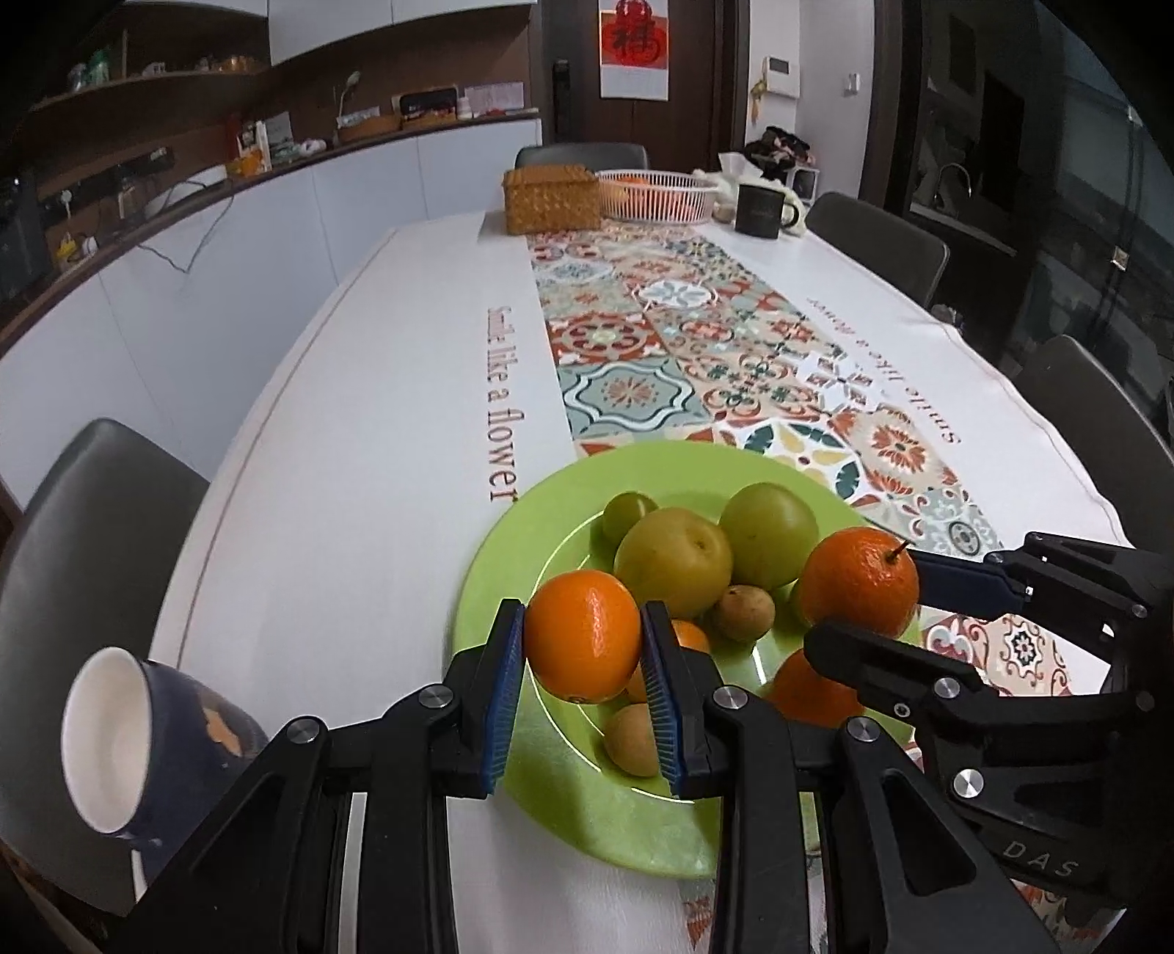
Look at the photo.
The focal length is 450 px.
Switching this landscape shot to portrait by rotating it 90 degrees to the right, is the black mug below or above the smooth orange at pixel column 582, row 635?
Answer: below
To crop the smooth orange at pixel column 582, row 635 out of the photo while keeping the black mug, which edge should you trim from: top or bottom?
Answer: bottom
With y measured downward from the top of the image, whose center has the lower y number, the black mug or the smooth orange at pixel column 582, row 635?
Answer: the black mug
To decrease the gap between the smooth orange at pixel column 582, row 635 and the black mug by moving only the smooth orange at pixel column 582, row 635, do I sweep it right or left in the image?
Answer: right
